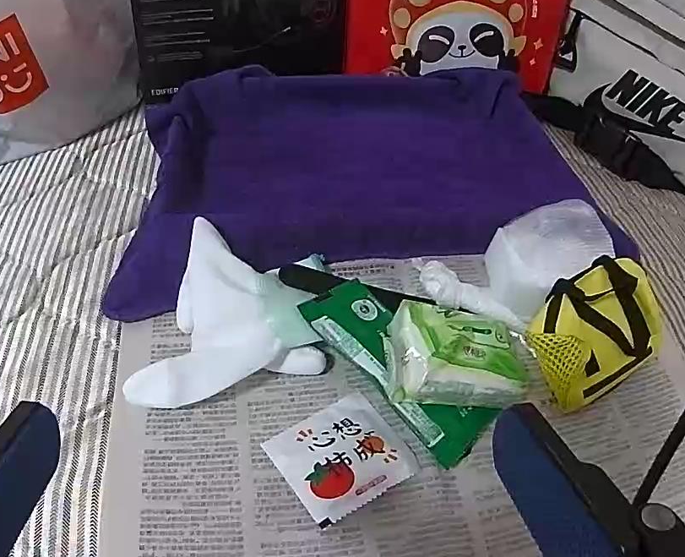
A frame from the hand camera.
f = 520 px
Distance between point (76,527) and point (470,554) please
In centimeters, please. Round it. around 20 cm
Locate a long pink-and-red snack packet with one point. not found
please estimate depth for point (582,28)
In centimeters, please. Round it. around 47 cm
Find the distance between the newspaper seen at (372,551) and the camera. In centimeters, please. Round it. around 23 cm
